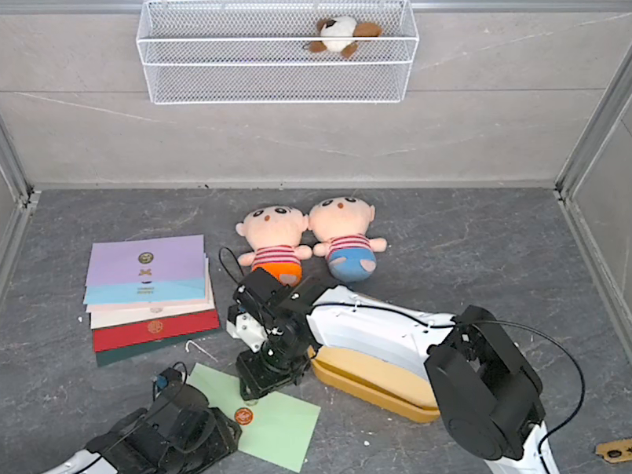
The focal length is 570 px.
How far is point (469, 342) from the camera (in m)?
0.600
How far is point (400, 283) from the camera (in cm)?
106.8
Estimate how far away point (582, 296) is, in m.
1.058
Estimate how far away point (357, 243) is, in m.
1.046
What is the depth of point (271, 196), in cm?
121.8
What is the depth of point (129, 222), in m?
1.173
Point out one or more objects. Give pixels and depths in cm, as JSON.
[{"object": "red envelope", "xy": [103, 339], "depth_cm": 99.5}, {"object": "pink envelope", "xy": [151, 304], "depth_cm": 103.5}, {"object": "cream white envelope", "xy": [104, 315], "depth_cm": 102.0}, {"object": "dark green envelope", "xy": [115, 355], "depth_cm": 98.2}, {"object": "purple envelope", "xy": [155, 260], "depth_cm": 111.1}]
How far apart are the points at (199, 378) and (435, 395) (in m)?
0.485
